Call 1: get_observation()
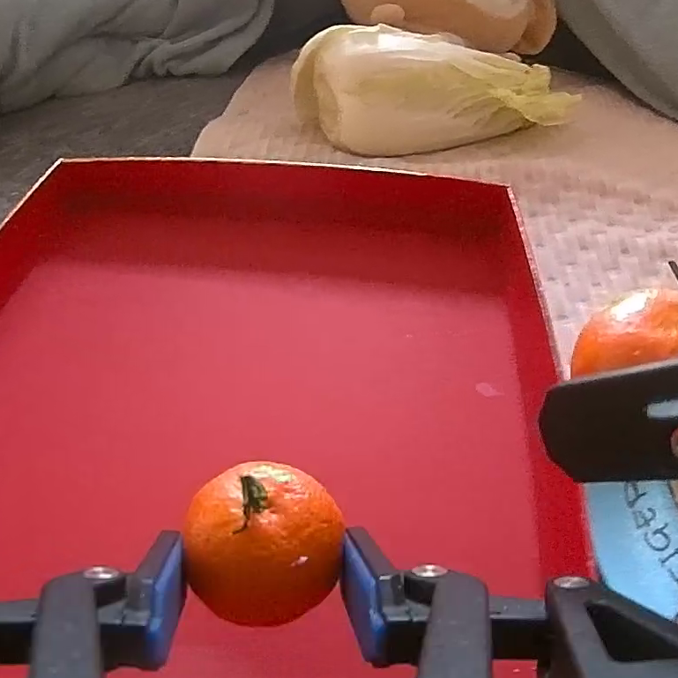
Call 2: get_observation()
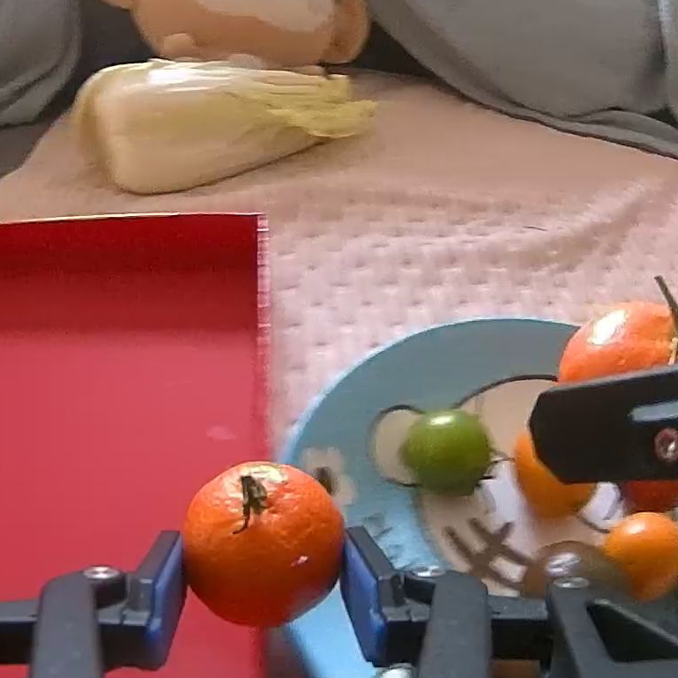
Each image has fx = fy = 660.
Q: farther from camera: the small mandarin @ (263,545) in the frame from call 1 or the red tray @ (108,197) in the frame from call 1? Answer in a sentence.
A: It's the red tray.
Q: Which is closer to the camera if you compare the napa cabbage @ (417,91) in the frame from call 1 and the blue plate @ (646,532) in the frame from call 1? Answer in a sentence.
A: That would be the blue plate.
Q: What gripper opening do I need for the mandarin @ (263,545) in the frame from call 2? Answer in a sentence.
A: It's about 3.5 centimetres across.
